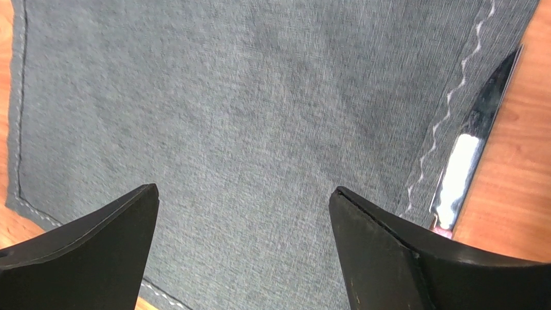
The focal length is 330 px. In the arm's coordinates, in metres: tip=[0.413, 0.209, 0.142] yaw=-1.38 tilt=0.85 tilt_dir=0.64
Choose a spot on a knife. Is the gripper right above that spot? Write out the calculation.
Knife: pixel (459, 171)
Where the gripper would land: (313, 156)
Offset right in the picture ≈ 0.097 m
Offset up in the picture ≈ -0.004 m
Picture right, in the arm's axes = (cos(yaw), sin(yaw)) = (cos(-1.38), sin(-1.38)) = (0.190, -0.982)
Picture up, in the arm's axes = (-sin(yaw), cos(yaw)) = (0.982, 0.190)
Move = offset right * picture right + offset up * picture up = 0.097 * (0.190, -0.982) + (-0.004) * (0.982, 0.190) = (0.015, -0.096) m
New position = tip + move = (0.413, 0.209) + (0.015, -0.096) = (0.428, 0.113) m
Distance to move = sqrt(0.015^2 + (-0.096)^2) = 0.097 m
Lined up (within 0.02 m)? 0.097 >= 0.02, so no
